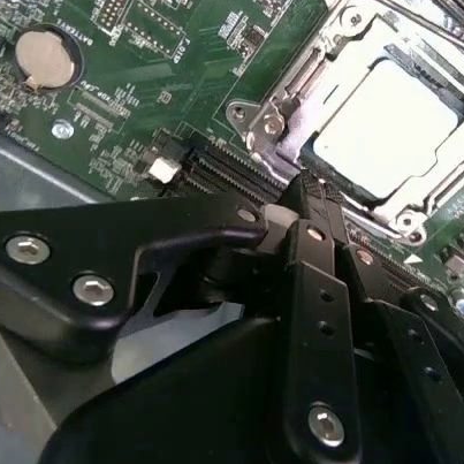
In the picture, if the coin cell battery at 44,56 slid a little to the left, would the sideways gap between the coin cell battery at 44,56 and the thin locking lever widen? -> yes
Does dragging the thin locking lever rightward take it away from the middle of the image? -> yes
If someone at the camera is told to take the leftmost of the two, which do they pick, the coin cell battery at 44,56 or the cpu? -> the coin cell battery
